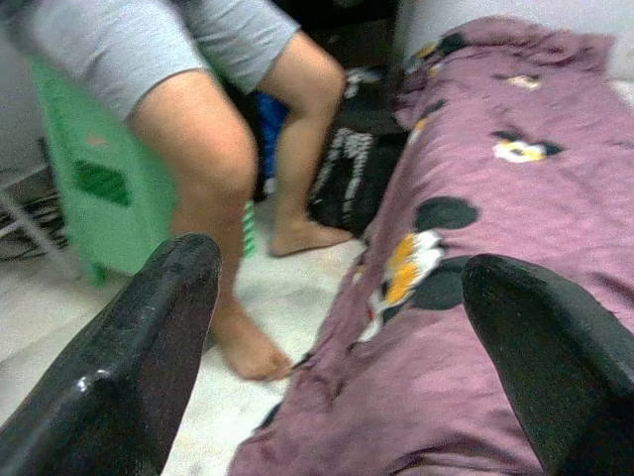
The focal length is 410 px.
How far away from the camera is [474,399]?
12.21 inches

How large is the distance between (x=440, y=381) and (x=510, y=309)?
279mm

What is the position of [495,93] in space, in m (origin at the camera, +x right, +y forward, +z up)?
(0.440, 1.007, 0.358)

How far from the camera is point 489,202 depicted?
0.586 m

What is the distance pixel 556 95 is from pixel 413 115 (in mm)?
387

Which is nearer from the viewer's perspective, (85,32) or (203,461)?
(85,32)

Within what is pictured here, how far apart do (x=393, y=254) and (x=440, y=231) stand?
0.093 meters

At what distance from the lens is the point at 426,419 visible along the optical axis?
0.313 meters

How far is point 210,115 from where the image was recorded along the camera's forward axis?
54.9 cm

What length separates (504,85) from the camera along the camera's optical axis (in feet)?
3.525

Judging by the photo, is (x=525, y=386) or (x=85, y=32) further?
(x=85, y=32)

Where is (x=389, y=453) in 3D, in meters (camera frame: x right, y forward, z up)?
(0.056, 0.324, -0.173)

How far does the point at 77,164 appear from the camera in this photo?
841 millimetres

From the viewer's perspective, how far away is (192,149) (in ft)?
1.763

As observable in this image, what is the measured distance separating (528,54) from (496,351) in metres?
1.426

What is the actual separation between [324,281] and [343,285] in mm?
56

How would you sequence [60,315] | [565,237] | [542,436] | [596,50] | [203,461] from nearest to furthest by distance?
[542,436], [565,237], [203,461], [60,315], [596,50]

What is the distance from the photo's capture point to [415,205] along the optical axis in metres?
0.652

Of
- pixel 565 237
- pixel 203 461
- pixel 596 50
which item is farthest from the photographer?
pixel 596 50

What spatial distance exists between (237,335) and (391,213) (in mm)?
406

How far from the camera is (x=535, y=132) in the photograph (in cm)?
82.3

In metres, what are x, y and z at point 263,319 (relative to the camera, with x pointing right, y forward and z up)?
(-0.134, 0.958, -0.195)

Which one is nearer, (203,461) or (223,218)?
(223,218)
